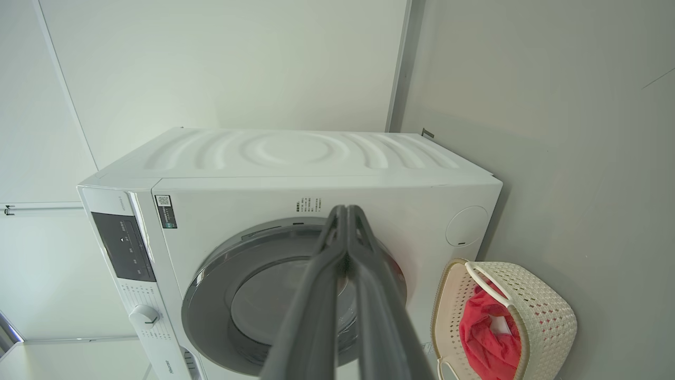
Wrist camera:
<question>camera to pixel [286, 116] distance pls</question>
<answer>0.747 m</answer>
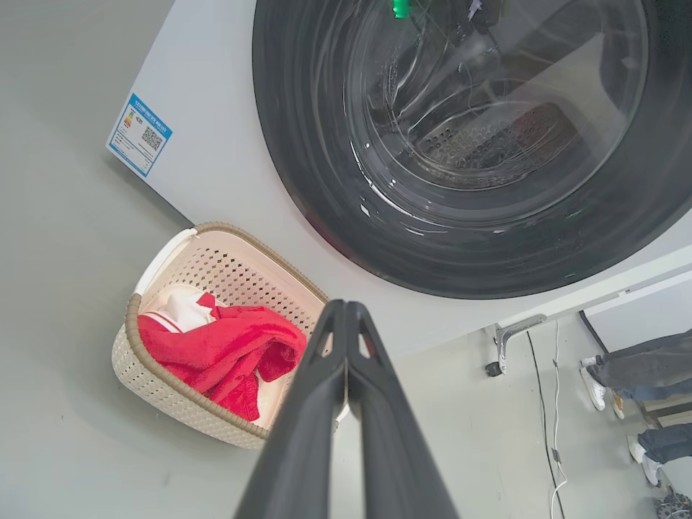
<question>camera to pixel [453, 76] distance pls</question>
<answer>0.390 m</answer>
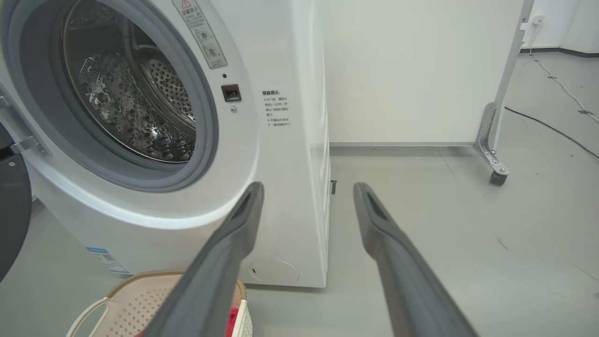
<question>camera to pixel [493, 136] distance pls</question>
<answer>0.823 m</answer>
